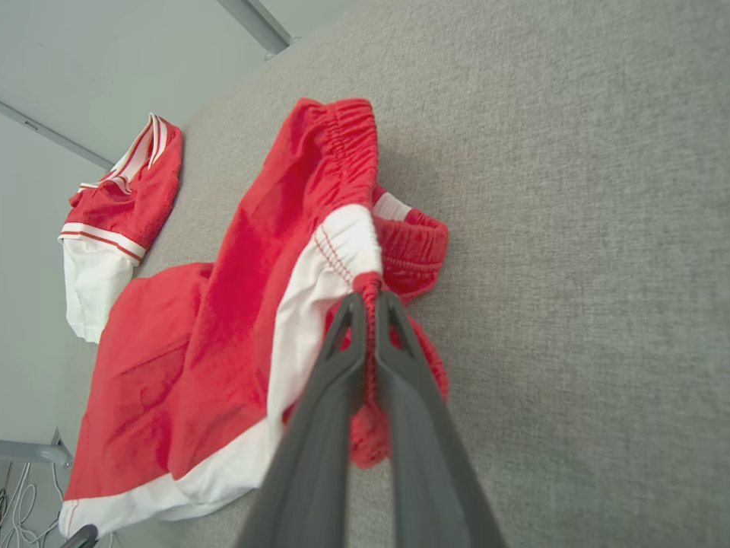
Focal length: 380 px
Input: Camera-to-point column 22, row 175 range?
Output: 1064 mm
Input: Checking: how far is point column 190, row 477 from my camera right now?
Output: 163 mm
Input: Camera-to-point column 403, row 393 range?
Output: 71 mm
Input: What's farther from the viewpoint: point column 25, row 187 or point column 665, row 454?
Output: point column 25, row 187
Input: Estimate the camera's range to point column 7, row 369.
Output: 972 mm
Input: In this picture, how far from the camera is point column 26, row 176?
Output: 1072 mm
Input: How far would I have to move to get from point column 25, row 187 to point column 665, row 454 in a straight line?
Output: 1488 mm
